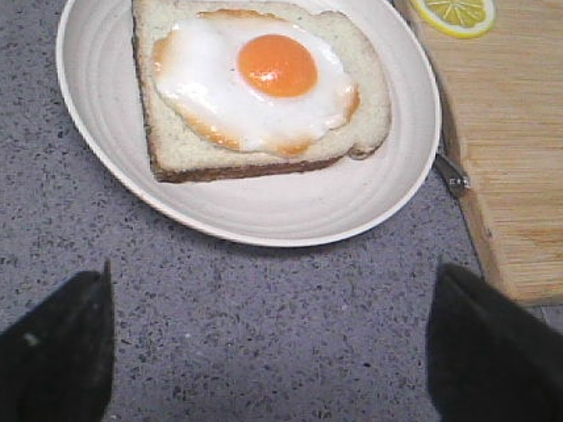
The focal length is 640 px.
Input: how much behind point 54,213 is point 516,91
Report lengths in millimetres.
Output: 105 millimetres.
Input: From the camera, how far is point 211,132, in millimetres?
Output: 297 millimetres.
Input: camera to point 147,142 distance pls
Report lengths in millimetres.
Output: 298 millimetres.
Input: how far away is point 362,412 from the camera in this shot
Report lengths in millimetres.
Output: 282 millimetres.
Input: How much distance separates the camera from point 545,255, in millimetres?
Output: 337 millimetres.
Input: Can you estimate how far point 211,132 is from point 147,142, in millimetres?
Output: 30 millimetres.
Input: Give the 3D distance separating point 516,91 and point 545,255. Report lengths in millimetres.
Output: 106 millimetres.
Input: Depth to point 304,172, please. Report lengths in millimetres.
Output: 325 millimetres.
